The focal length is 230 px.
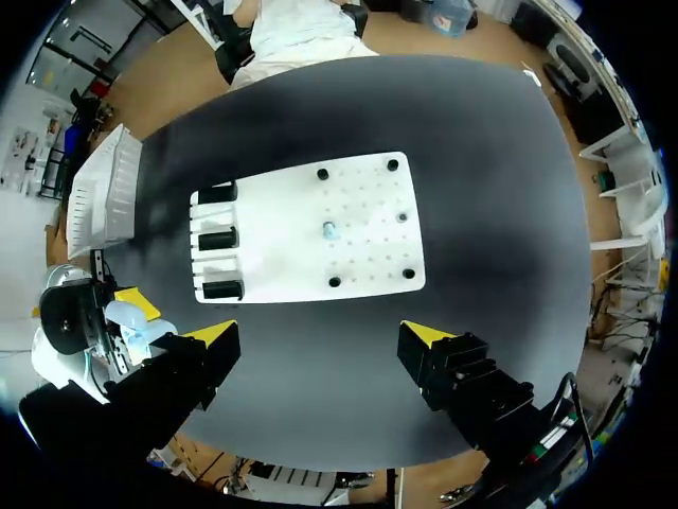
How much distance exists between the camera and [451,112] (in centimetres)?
23.3

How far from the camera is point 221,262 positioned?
0.885 ft

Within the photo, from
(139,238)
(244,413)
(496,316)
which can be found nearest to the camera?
(496,316)

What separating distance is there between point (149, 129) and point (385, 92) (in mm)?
714

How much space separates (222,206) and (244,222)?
4.2cm

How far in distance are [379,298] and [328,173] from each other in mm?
154

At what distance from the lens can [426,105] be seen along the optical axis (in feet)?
0.787

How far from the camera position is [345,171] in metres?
0.248

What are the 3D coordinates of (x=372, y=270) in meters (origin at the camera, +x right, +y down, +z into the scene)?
(0.049, 0.026, 0.239)

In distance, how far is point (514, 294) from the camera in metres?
0.213

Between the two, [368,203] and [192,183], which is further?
[192,183]

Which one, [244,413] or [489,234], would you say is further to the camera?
[244,413]

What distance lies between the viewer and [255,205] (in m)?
0.264

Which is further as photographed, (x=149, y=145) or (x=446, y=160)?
(x=149, y=145)

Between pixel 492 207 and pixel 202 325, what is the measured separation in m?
0.427

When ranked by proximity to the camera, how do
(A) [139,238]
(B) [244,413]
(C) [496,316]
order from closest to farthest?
1. (C) [496,316]
2. (B) [244,413]
3. (A) [139,238]

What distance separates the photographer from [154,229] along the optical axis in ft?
1.002

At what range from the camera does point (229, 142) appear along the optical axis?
0.285 metres

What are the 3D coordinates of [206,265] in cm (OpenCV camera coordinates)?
(-16.4, 2.5, 27.4)

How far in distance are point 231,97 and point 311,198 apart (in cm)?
24.9

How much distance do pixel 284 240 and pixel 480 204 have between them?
0.244 metres

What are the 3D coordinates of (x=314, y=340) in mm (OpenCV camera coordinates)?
(-15, 112, 252)

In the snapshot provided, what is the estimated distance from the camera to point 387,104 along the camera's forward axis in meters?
0.249
